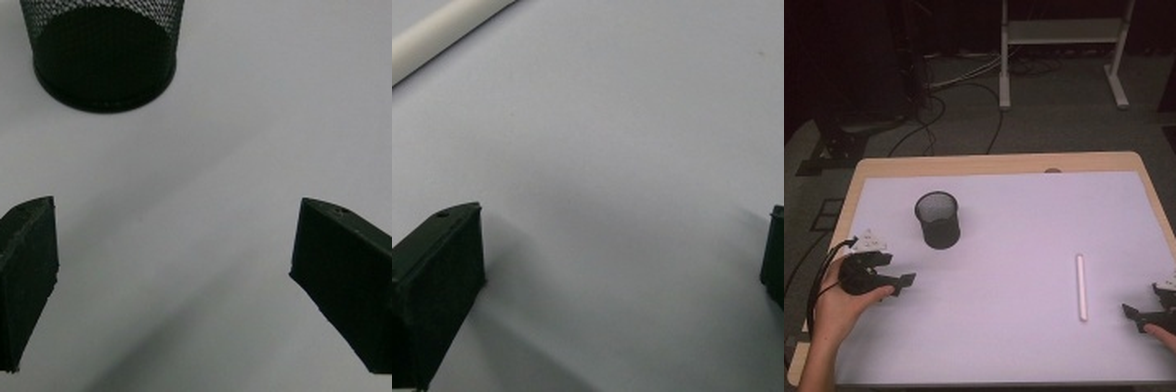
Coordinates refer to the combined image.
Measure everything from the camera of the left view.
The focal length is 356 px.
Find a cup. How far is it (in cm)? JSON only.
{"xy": [105, 46], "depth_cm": 16.3}
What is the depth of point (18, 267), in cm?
7.4
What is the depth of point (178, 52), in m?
0.220
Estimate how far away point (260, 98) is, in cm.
20.7
